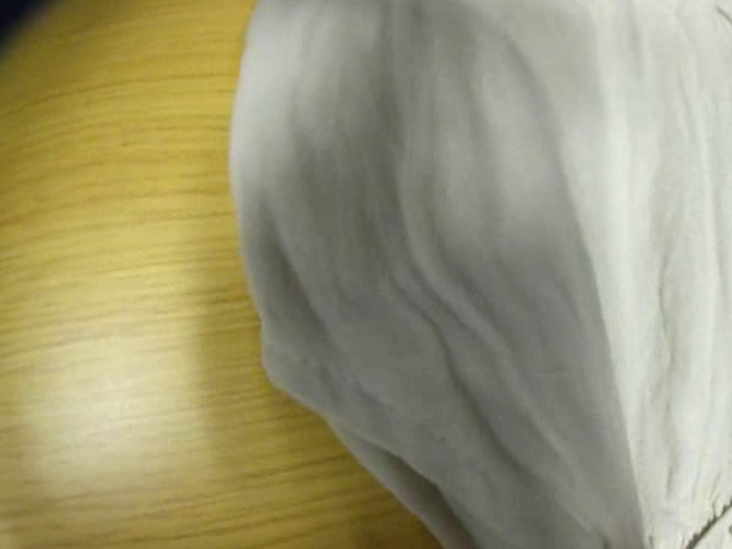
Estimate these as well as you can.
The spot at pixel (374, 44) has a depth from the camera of 12 cm.
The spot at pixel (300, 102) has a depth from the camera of 12 cm.
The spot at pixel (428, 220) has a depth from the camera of 11 cm.
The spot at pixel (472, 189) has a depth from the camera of 12 cm.
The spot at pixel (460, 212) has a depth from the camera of 11 cm.
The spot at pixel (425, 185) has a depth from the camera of 12 cm.
